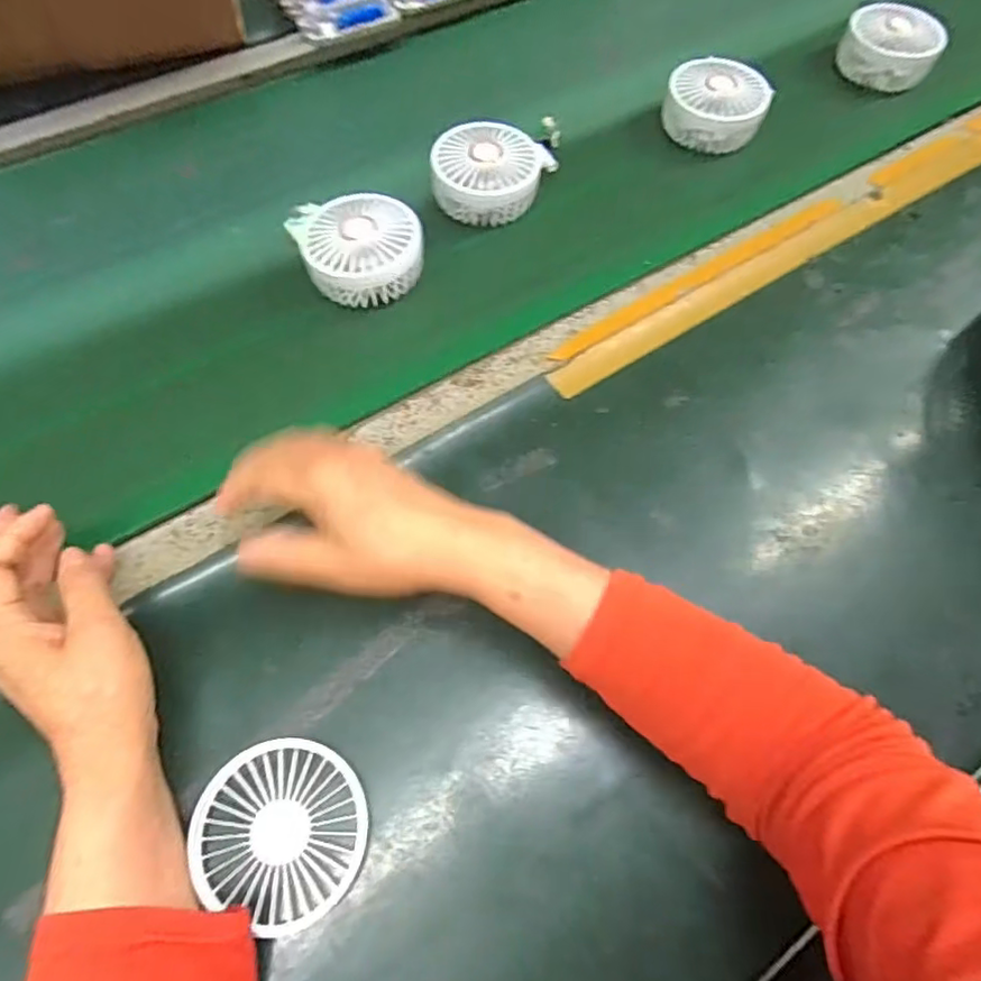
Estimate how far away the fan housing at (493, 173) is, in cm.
55.0
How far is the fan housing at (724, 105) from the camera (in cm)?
59.9
